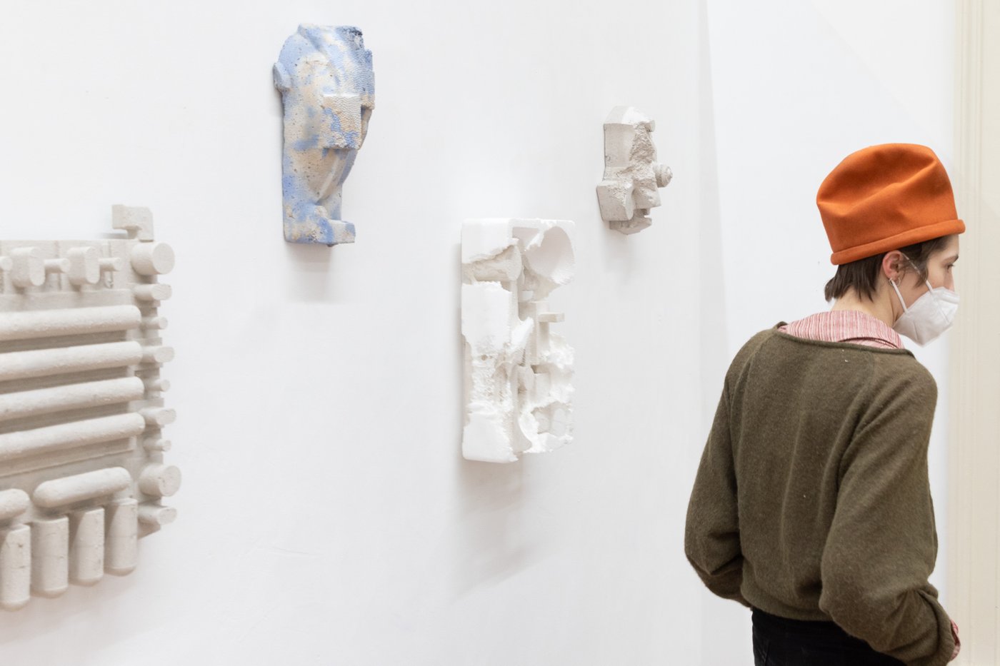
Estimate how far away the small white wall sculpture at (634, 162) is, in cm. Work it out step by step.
Edges: (640, 111), (626, 234)
Real size ≈ 36.4 cm
Apparent size = √((640 − 626)² + (234 − 111)²) = 124 px
Focal length ≈ 1030 px
Depth = focal length × real size ÷ apparent size = 1030 × 36.4 ÷ 124 = 302.4 cm
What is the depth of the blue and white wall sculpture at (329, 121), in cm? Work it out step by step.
Edges: (322, 26), (322, 243)
Real size ≈ 38.4 cm
Apparent size = 243 − 26 = 217 px
Depth = focal length × real size ÷ apparent size = 1030 × 38.4 ÷ 217 = 182.3 cm
